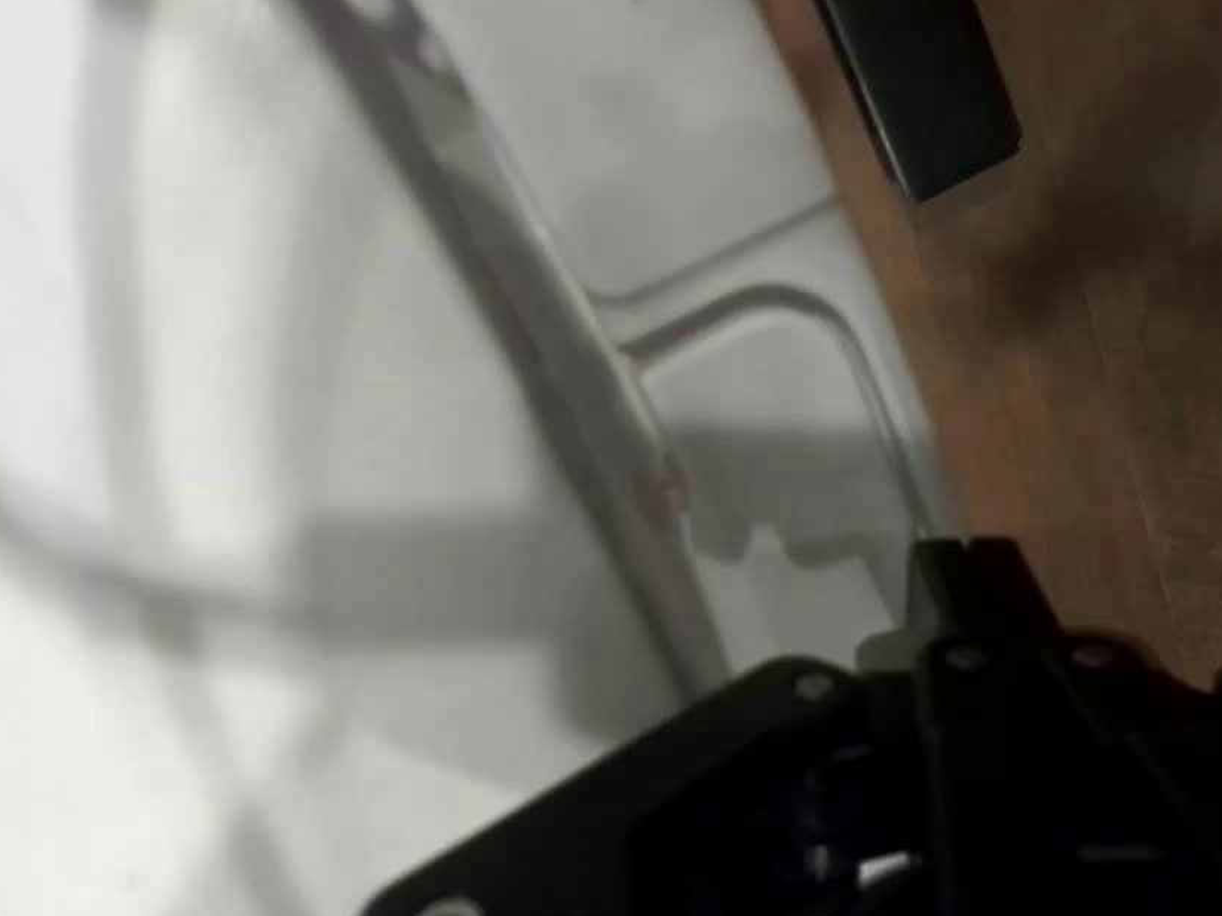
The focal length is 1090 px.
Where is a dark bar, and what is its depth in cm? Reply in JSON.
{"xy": [922, 91], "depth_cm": 66.0}
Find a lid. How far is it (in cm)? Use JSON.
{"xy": [12, 462], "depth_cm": 14.5}
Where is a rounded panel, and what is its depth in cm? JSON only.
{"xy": [768, 373], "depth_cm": 16.4}
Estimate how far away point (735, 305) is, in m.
0.161
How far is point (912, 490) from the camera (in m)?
0.177
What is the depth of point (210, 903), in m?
0.167
